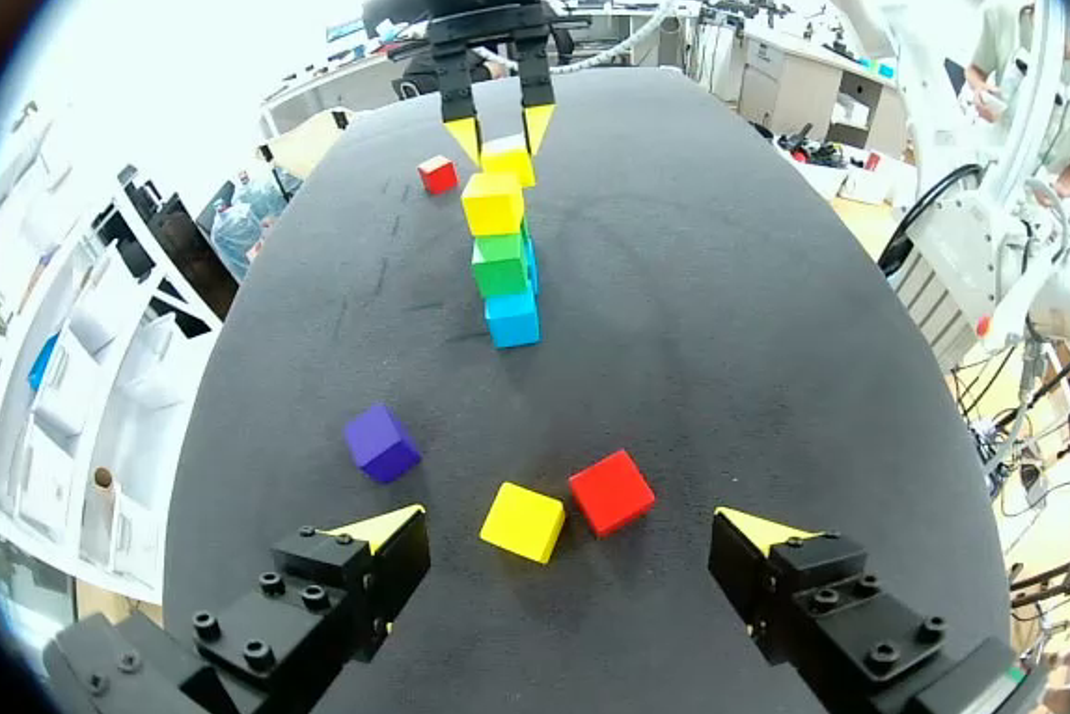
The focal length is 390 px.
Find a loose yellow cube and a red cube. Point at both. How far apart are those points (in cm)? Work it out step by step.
Loose yellow cube: at (522, 522), depth ≈ 17.2 cm
Red cube: at (608, 491), depth ≈ 17.8 cm
Gap in the image plane ≈ 4.2 cm
Depth gap = 17.8 - 17.2 = 0.6 cm
Total distance = √(gap in the image plane² + depth gap²) = √(4.2² + 0.6²) = 4.2 cm
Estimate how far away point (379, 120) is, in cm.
57.8
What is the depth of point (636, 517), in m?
0.194
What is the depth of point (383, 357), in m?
0.263
